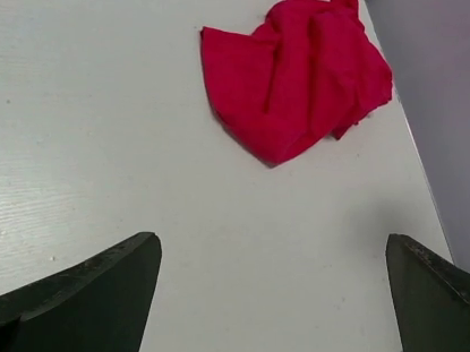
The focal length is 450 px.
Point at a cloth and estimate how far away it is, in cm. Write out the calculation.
Location: (293, 83)
Endpoints: (269, 12), (322, 137)
Apparent size = √((322 - 269)² + (137 - 12)²) = 136 px
Real size ≈ 19.2 cm
Distance from the camera = focal length · real size / apparent size = 450 · 19.2 / 136 = 63.5 cm
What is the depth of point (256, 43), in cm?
58.1
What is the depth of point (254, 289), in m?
0.495
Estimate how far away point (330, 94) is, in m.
0.604
